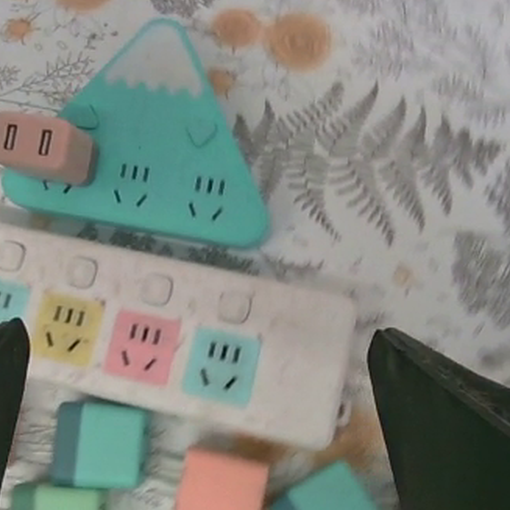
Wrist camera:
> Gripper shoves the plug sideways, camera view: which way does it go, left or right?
left
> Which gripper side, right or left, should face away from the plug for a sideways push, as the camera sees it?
right
